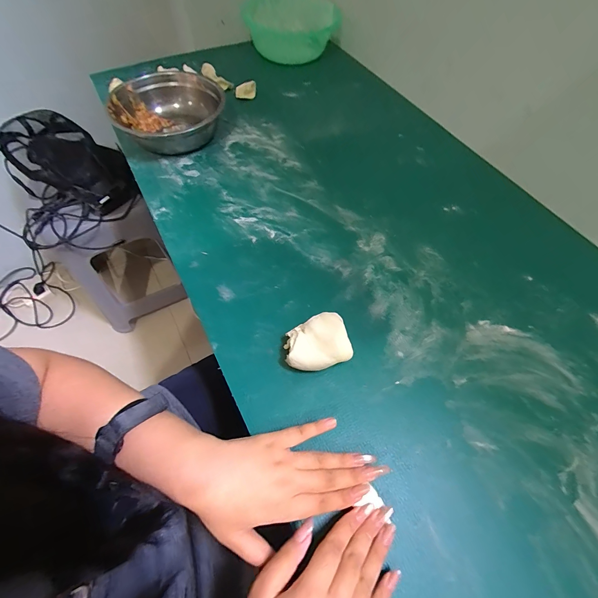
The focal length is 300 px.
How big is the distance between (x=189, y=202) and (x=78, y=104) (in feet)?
1.94

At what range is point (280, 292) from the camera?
1.386 feet

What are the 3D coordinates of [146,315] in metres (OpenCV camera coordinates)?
(-0.563, 0.062, 1.114)

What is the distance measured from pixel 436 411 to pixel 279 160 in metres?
0.48

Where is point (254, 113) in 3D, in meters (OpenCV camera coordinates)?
(-0.092, -0.383, 0.622)

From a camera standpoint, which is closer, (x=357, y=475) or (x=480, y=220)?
(x=357, y=475)

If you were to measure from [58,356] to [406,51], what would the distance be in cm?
92.7

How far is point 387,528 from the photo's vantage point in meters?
0.28

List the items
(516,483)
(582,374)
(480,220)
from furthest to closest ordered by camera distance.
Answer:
(480,220), (582,374), (516,483)

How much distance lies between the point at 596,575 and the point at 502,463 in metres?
0.11

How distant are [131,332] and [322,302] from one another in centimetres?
97.7

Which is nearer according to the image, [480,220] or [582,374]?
[582,374]

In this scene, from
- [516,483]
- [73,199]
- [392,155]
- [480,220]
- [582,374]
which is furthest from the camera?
[73,199]

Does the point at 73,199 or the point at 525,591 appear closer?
the point at 525,591

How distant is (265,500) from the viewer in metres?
0.26

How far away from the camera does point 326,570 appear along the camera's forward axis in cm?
24.5

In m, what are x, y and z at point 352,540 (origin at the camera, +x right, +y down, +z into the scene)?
(0.048, 0.216, 0.268)

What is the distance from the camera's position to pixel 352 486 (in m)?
0.29

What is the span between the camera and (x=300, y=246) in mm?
458

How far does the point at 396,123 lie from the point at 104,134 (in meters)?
0.80

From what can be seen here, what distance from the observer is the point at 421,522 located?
299mm

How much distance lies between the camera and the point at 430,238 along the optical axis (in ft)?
1.58

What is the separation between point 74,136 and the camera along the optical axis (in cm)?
76.7
